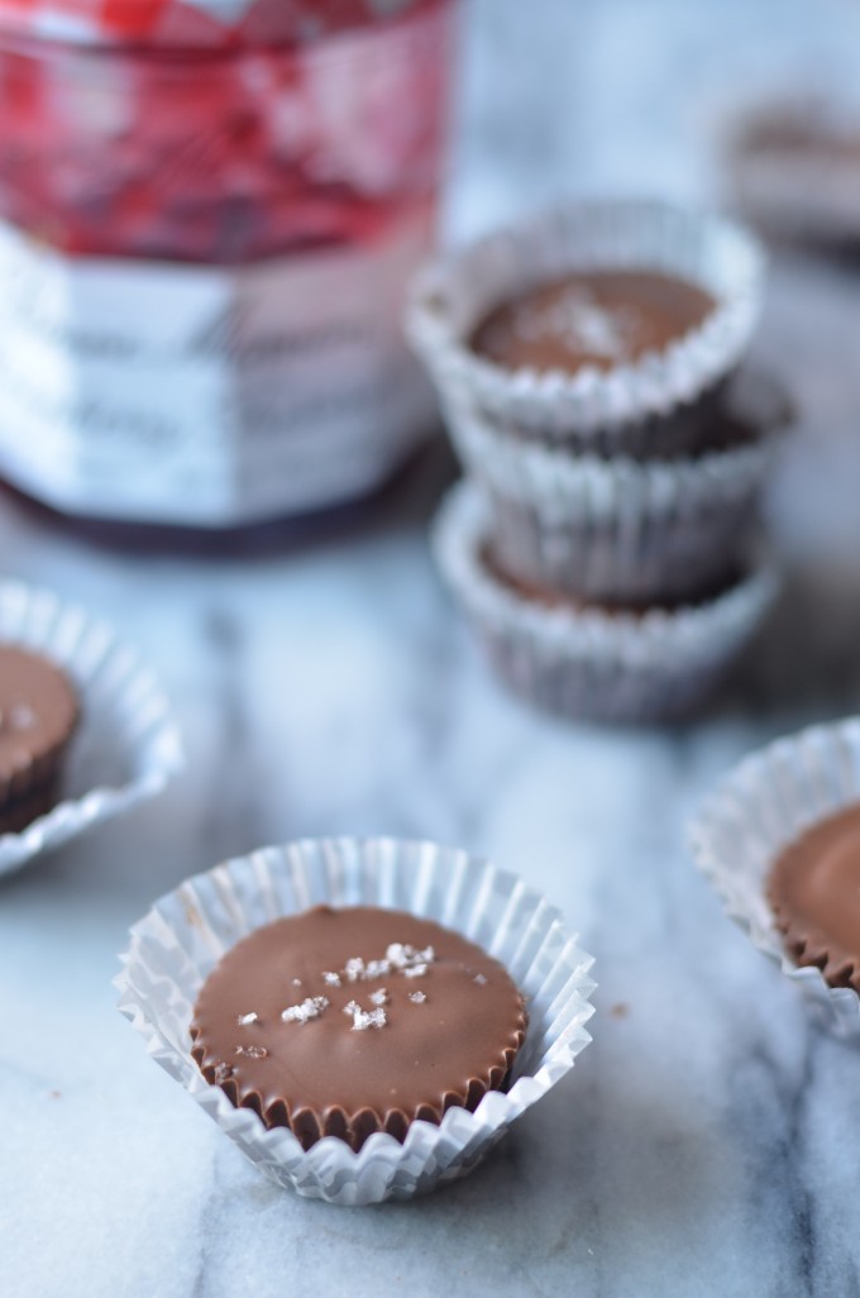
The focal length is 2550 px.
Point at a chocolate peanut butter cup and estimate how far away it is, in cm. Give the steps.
Location: (358, 1010)
Opposite edges: (120, 991), (584, 1030)
Size in pixels = √((584 - 120)² + (1030 - 991)²) = 466 px
Physical size ≈ 4.4 cm
Distance from the camera = focal length · physical size / size in pixels = 2550 · 4.4 / 466 = 24.1 cm
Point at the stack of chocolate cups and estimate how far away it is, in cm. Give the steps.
Location: (603, 451)
Opposite edges: (588, 205), (622, 719)
Size in pixels = √((622 - 588)² + (719 - 205)²) = 515 px
Physical size ≈ 5.9 cm
Distance from the camera = focal length · physical size / size in pixels = 2550 · 5.9 / 515 = 29.2 cm
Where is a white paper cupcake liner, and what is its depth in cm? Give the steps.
Location: (386, 886)
Opposite edges: (124, 963), (584, 1030)
Size in pixels = √((584 - 124)² + (1030 - 963)²) = 465 px
Physical size ≈ 4.5 cm
Distance from the camera = focal length · physical size / size in pixels = 2550 · 4.5 / 465 = 24.7 cm
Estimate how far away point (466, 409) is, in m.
0.290
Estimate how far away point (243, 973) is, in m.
0.244
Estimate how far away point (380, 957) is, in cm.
24.5
